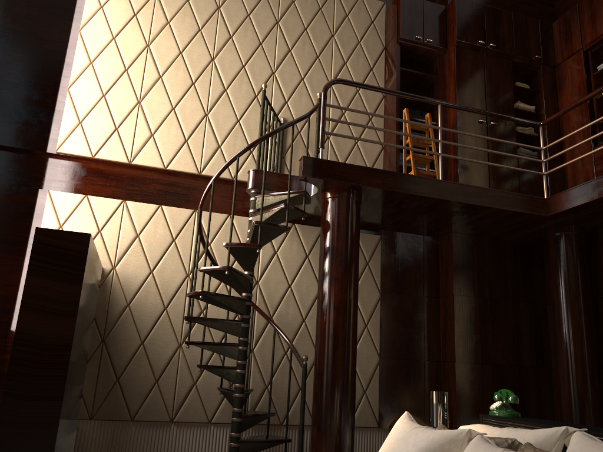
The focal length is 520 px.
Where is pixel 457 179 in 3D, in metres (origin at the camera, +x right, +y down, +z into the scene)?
(1.50, -0.45, 5.01)

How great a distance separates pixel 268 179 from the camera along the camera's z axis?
421cm

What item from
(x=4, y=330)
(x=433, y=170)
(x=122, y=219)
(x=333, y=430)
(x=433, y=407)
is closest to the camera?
(x=433, y=407)

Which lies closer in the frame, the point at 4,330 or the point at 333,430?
the point at 333,430

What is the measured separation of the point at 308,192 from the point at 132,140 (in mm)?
1651

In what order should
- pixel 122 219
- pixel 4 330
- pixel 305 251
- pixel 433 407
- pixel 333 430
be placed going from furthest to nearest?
pixel 305 251
pixel 122 219
pixel 4 330
pixel 333 430
pixel 433 407

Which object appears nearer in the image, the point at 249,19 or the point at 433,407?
the point at 433,407

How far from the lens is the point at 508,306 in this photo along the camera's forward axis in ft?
16.6

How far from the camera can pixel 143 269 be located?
14.3ft

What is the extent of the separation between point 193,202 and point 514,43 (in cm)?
380

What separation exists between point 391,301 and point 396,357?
0.52m

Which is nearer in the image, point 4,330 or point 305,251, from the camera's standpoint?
point 4,330

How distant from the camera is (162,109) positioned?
4.75m

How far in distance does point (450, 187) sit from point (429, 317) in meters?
1.45

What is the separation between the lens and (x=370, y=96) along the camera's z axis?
5.46m

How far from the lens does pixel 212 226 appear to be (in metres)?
4.62

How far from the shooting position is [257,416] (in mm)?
3927

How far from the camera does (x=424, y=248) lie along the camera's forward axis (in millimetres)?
5200

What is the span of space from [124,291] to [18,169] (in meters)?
1.36

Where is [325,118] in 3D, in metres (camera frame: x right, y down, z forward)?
(0.19, -0.84, 4.07)

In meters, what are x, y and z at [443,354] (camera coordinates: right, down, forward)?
(1.34, 1.21, 4.94)

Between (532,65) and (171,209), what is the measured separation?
162 inches

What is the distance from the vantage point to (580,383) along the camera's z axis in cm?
428
